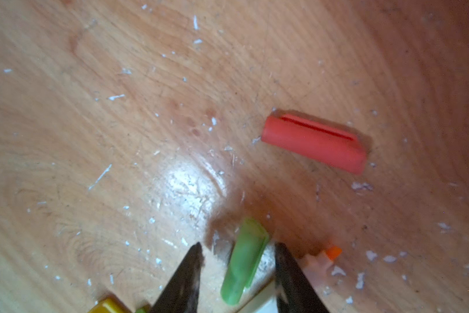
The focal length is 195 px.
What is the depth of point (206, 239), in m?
0.105
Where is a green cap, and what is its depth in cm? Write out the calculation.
Position in the image: (245, 260)
Edges: (229, 257), (257, 269)
Size in the image = sqrt((257 - 229)**2 + (269 - 257)**2) = 30 px
Physical size ~ 1.4 cm
Depth = focal length * physical size / size in the image = 195 * 1.4 / 30 = 9.1 cm
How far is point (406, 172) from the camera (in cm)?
8.5
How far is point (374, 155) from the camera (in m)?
0.086
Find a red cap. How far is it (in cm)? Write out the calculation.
Position in the image: (315, 143)
Edges: (265, 124), (366, 157)
Size in the image = sqrt((366 - 265)**2 + (157 - 124)**2) = 106 px
Physical size ~ 4.2 cm
Depth = focal length * physical size / size in the image = 195 * 4.2 / 106 = 7.7 cm
